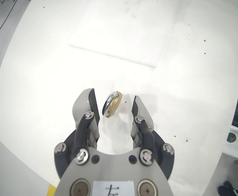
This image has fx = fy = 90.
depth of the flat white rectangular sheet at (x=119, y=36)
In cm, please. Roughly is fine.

18

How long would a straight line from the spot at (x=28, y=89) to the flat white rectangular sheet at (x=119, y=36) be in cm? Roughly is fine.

25

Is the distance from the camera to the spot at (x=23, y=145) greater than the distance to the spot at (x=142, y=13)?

yes

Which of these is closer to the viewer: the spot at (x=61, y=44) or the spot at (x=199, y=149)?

spot at (x=199, y=149)

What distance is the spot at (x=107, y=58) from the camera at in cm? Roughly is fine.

18

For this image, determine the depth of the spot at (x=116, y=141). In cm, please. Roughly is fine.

17

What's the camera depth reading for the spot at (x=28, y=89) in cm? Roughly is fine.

21

